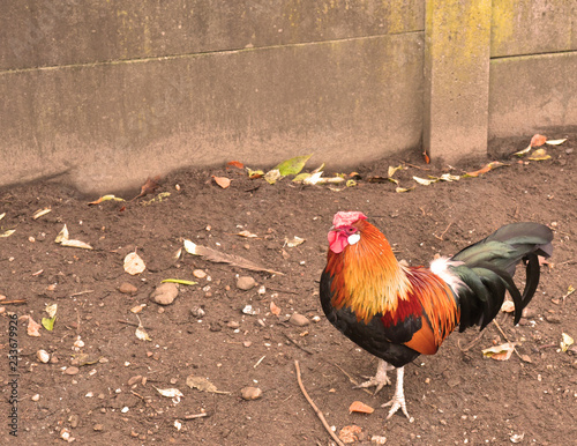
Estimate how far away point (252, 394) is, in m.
3.275
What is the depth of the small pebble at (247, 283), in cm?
392.6
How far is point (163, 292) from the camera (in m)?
3.814
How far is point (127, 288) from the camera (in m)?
3.834
